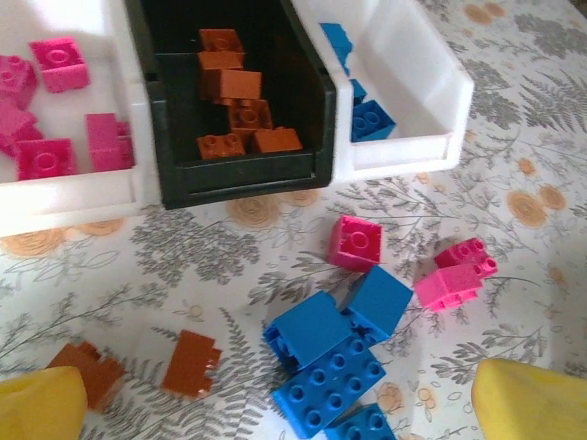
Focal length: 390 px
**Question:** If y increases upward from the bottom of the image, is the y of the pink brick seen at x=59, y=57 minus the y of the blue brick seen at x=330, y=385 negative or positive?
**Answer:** positive

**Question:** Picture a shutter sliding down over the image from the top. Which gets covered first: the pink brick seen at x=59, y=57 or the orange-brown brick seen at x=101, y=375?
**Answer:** the pink brick

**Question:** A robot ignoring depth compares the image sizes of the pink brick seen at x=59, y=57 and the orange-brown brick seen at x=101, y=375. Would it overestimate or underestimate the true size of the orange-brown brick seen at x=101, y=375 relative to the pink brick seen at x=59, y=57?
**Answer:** overestimate

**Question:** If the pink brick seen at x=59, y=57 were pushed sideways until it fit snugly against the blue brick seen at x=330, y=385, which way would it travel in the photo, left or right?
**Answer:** right

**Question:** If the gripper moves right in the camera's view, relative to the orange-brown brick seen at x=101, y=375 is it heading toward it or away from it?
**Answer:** away from it

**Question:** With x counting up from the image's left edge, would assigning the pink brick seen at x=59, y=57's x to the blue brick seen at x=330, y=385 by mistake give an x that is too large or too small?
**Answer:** too small

